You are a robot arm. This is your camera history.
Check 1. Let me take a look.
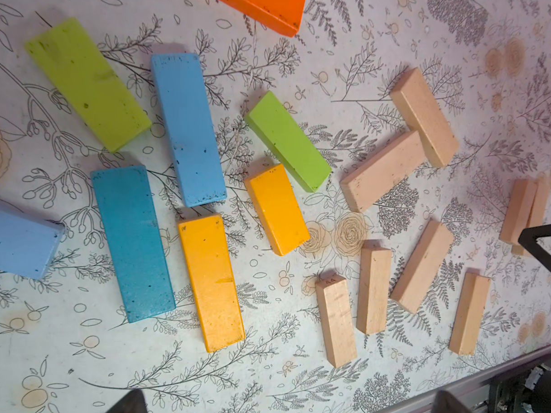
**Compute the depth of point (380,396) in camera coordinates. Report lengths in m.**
0.303 m

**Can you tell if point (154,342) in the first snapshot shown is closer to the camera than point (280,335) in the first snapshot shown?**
yep

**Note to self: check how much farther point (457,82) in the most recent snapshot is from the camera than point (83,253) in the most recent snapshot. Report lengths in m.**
0.118 m

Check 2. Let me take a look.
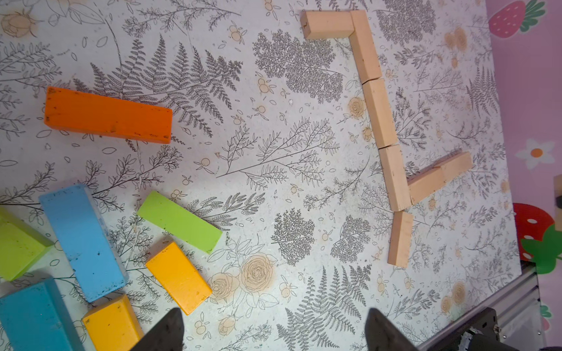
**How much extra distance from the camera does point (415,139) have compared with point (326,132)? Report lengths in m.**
0.075 m

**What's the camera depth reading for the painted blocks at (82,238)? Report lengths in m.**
0.172 m

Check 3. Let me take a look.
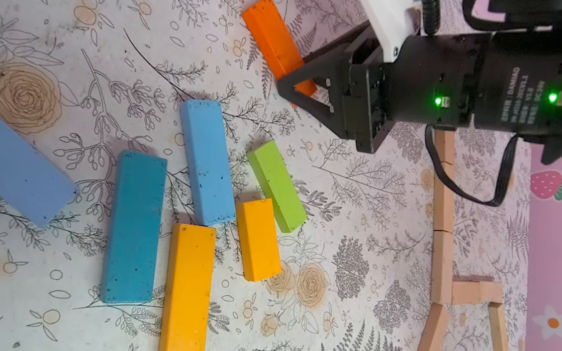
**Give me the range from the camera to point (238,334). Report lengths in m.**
0.257 m

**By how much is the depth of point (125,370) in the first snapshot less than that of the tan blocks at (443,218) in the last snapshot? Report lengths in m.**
0.254 m

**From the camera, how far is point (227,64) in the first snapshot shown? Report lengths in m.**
0.220 m

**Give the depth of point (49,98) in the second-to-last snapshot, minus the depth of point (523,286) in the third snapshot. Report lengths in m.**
-0.484 m

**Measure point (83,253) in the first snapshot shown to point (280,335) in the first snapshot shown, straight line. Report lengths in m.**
0.154 m

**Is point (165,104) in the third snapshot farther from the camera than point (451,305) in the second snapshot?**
nope

